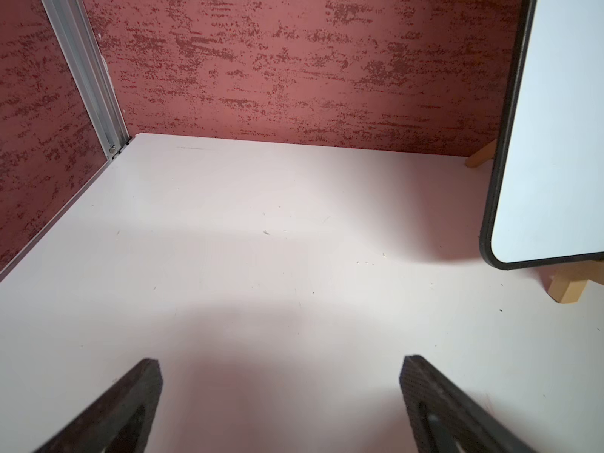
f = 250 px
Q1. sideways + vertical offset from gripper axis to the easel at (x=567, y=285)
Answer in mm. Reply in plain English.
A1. It's 258 millimetres to the right and 61 millimetres down.

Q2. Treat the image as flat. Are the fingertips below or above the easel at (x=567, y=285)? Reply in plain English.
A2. In the image, the fingertips are below the easel at (x=567, y=285).

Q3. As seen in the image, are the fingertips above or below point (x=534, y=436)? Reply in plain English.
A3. The fingertips appear above point (x=534, y=436) in the image.

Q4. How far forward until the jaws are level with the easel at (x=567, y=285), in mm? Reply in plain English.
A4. About 119 millimetres along the axis.

